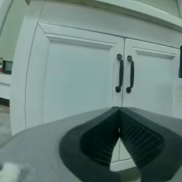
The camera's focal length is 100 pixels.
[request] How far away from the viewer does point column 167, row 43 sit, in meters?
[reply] 0.322 m
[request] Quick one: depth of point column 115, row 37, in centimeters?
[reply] 29.7 cm
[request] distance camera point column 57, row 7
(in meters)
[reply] 0.260 m
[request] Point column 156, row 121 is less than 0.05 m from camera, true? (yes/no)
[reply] no
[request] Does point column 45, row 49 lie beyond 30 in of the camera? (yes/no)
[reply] no
